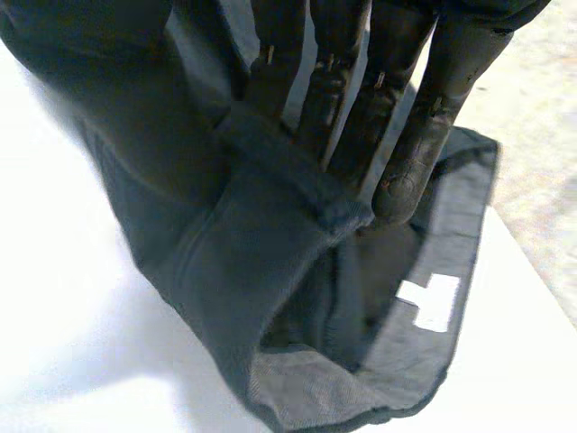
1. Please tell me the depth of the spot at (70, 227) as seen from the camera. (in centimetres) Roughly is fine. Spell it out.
twenty-eight centimetres
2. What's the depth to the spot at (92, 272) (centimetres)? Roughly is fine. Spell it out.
twenty-seven centimetres
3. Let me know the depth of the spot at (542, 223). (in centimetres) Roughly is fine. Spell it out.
fifty-six centimetres
